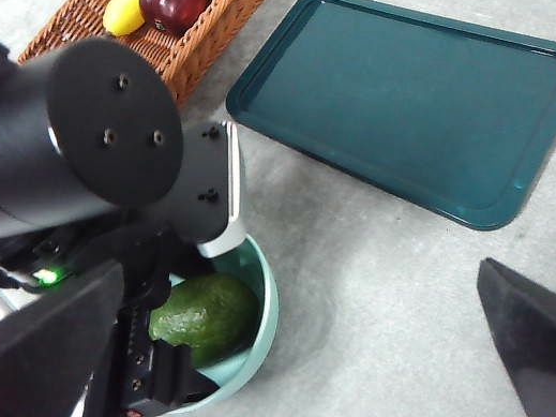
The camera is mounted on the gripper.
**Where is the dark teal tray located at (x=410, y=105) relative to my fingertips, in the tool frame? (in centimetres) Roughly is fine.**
right by 9, down by 3, forward by 27

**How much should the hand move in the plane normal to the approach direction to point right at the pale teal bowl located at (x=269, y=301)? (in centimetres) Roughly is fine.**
left by 2, down by 11

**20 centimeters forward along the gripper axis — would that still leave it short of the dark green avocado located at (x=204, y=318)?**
no

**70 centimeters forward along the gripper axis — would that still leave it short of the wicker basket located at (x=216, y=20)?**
no

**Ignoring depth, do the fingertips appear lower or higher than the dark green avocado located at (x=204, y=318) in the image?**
higher

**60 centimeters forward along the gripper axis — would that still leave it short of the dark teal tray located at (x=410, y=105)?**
no

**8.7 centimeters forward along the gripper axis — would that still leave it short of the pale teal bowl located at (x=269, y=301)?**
yes

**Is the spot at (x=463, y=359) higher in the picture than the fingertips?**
no

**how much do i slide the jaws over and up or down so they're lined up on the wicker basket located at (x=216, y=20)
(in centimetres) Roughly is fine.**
left by 8, up by 3

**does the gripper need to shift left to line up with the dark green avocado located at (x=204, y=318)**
yes

